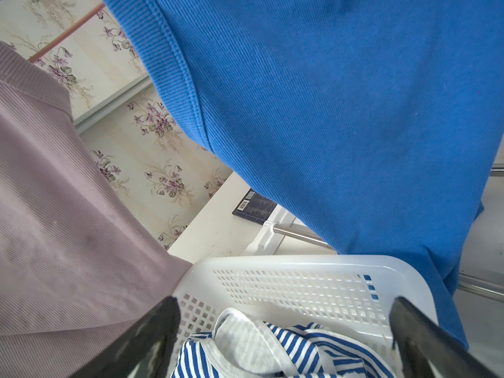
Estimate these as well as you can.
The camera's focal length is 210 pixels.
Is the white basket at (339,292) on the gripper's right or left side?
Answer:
right
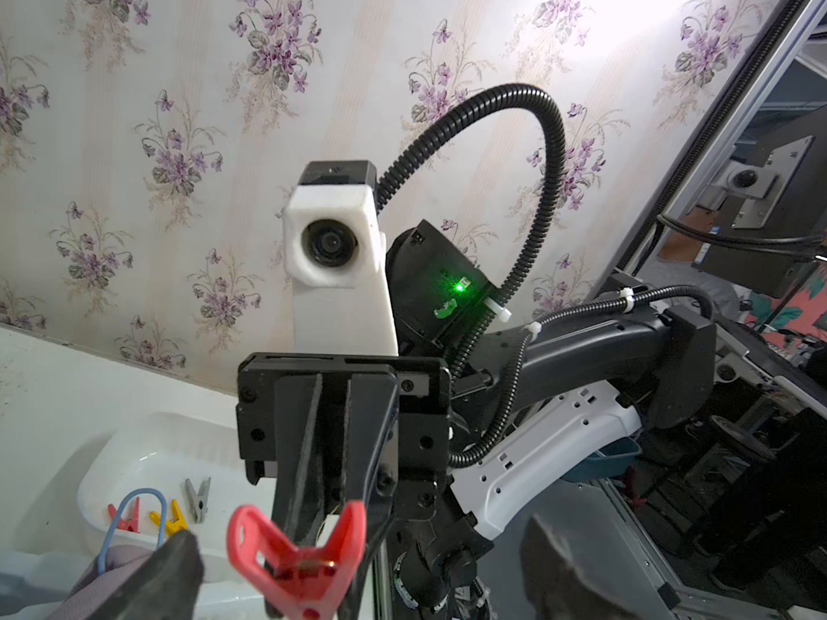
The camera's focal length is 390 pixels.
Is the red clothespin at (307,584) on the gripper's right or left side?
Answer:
left
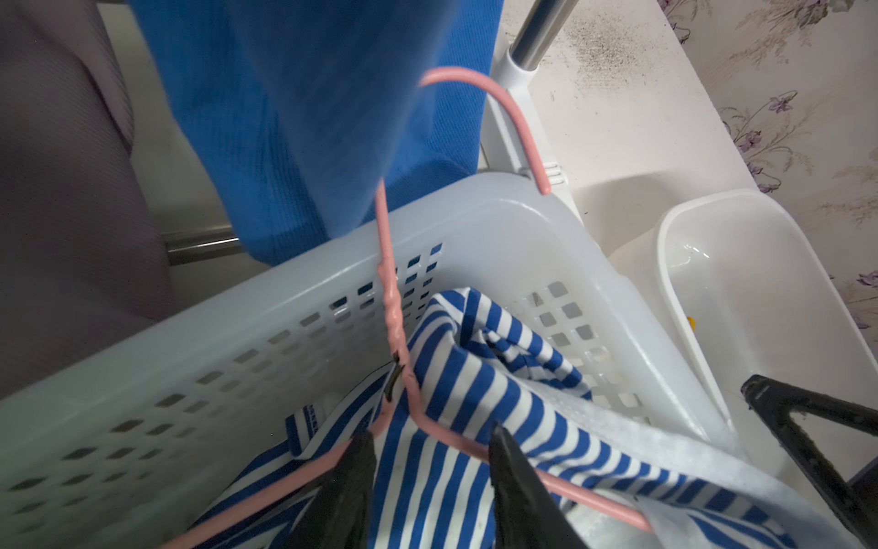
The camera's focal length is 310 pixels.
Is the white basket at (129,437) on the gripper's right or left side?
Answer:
left
